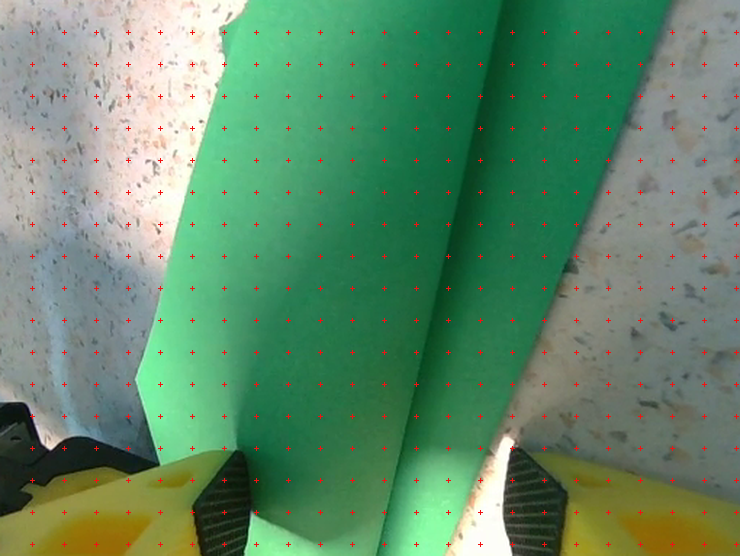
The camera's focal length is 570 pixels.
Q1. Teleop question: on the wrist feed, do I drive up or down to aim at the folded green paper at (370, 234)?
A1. up

